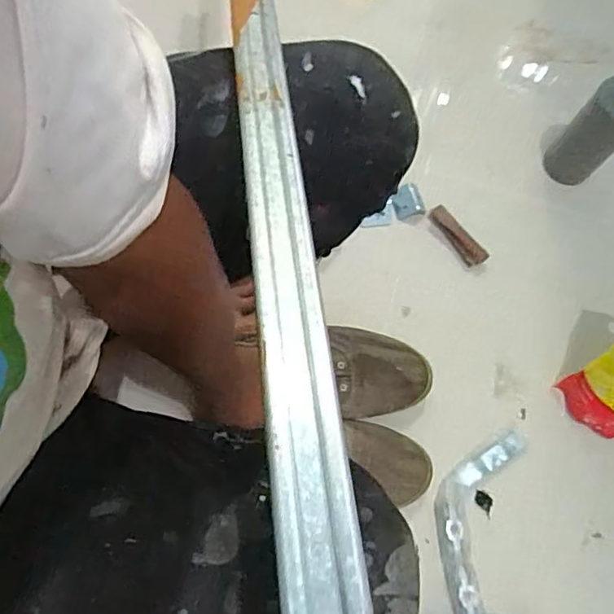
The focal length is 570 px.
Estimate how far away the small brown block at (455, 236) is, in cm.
81.5
